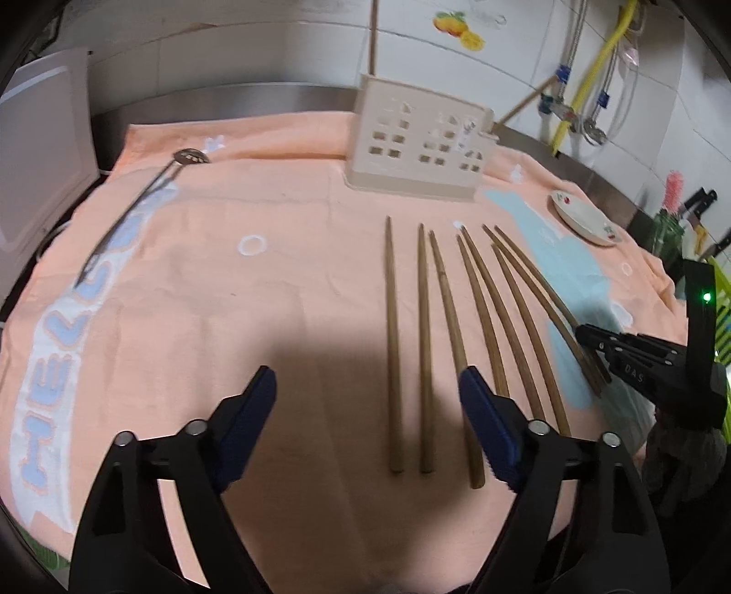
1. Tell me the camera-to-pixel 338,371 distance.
16.1 cm
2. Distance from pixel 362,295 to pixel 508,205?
35.4 cm
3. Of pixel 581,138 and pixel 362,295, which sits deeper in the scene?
pixel 581,138
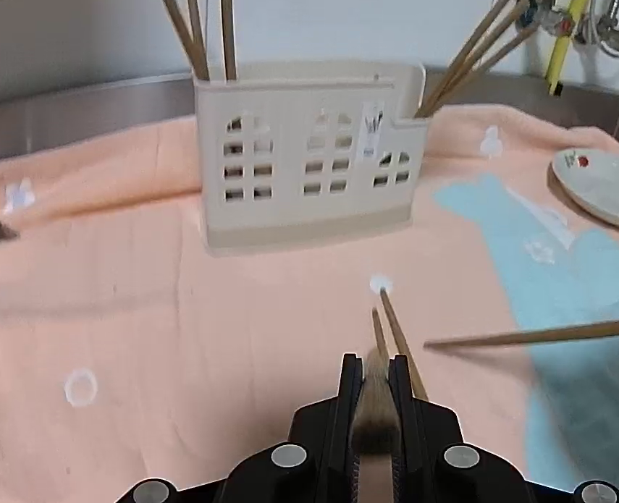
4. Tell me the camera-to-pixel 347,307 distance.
32.2 cm
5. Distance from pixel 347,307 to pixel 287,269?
6.1 cm
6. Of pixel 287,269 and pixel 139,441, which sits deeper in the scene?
pixel 287,269
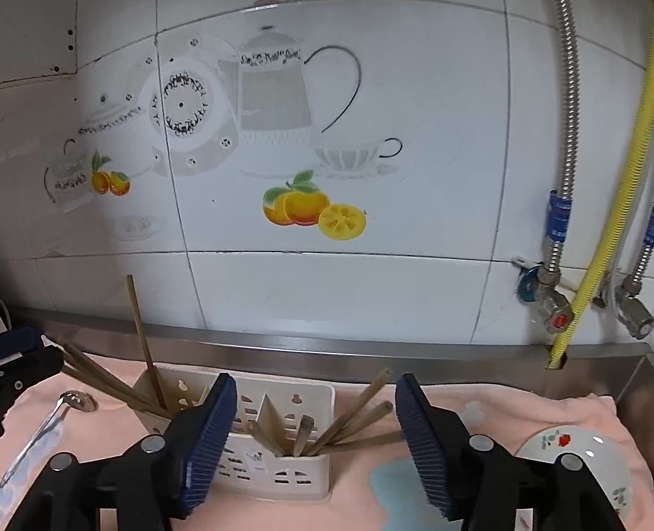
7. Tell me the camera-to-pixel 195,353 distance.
38.8 cm
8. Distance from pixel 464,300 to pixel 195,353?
32.9 cm
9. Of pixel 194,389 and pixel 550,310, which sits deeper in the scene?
pixel 194,389
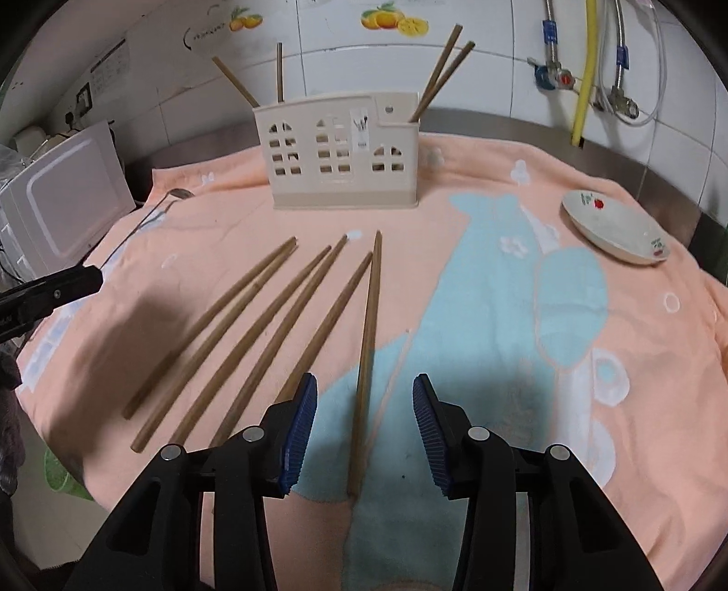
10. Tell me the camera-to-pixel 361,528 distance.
10.4 cm
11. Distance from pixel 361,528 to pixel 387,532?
1.3 cm
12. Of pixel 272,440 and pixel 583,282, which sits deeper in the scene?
pixel 583,282
